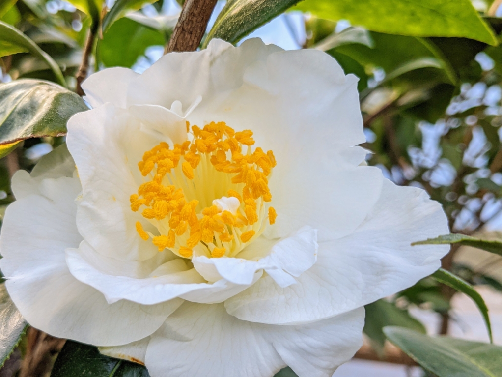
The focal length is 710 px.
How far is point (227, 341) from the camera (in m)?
0.146
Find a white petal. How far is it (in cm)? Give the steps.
Location: (356, 263)
Edge pixels: (237, 317), (444, 214)
Size in pixels = √((444 − 237)² + (317 − 214)²) = 231 px
True size ≈ 4.9 cm
Distance from the camera = focal length × true size / size in pixels = 710 × 4.9 / 231 = 15.1 cm
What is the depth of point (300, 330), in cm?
14.6
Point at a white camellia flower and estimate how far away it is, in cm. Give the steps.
Location: (214, 223)
Edge pixels: (0, 245), (438, 205)
Size in pixels = √((438 − 0)² + (245 − 205)²) = 440 px
True size ≈ 9.6 cm
Distance from the camera = focal length × true size / size in pixels = 710 × 9.6 / 440 = 15.5 cm
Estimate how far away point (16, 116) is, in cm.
14.7
